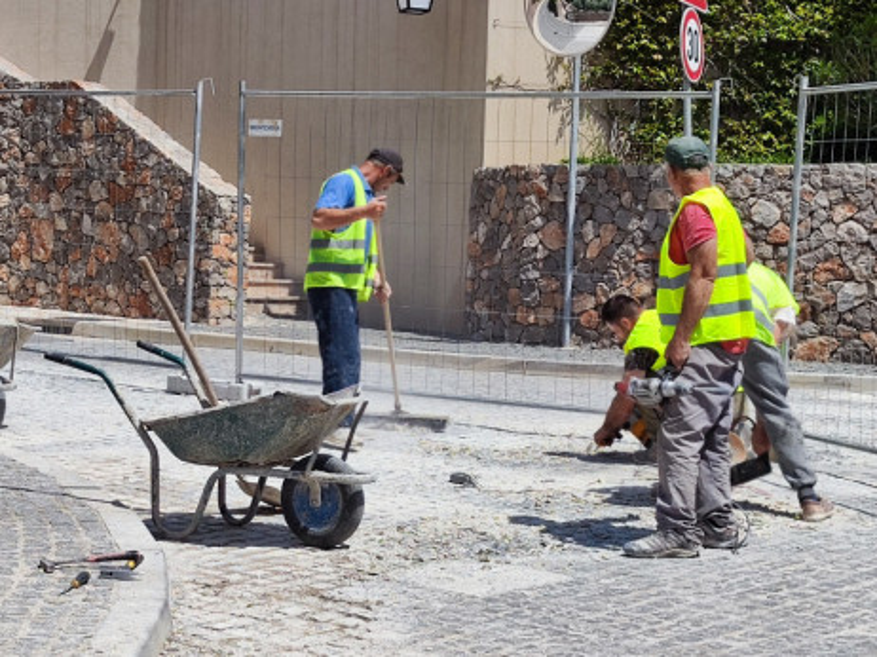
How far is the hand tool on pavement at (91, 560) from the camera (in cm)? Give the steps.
Edge pixels: (38, 563), (143, 559)
Real size ≈ 37.8 cm
Size in the image = sqrt((143 - 38)^2 + (563 - 559)^2) = 105 px
Focal length ≈ 1870 px
Depth = focal length * real size / size in the image = 1870 * 37.8 / 105 = 673.2 cm
